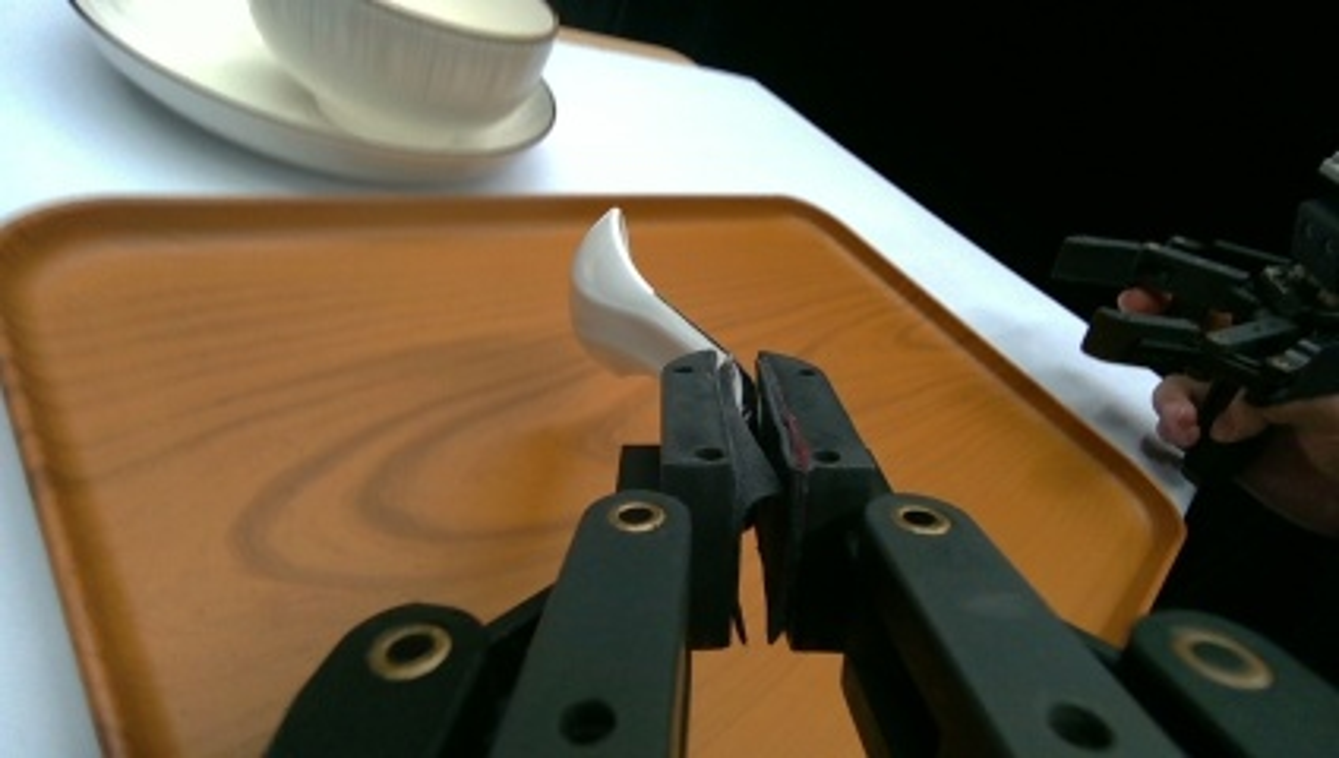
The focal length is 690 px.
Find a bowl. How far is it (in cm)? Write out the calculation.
Position in the image: (415, 71)
Edge pixels: (288, 72), (541, 72)
Size in the image = 541 - 288 = 253 px
Actual size ≈ 9.2 cm
Depth = focal length * actual size / size in the image = 690 * 9.2 / 253 = 25.1 cm
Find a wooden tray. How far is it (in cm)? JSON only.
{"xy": [323, 418], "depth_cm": 18.1}
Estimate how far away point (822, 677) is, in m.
0.185
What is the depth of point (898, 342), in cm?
35.5
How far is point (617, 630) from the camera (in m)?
0.055
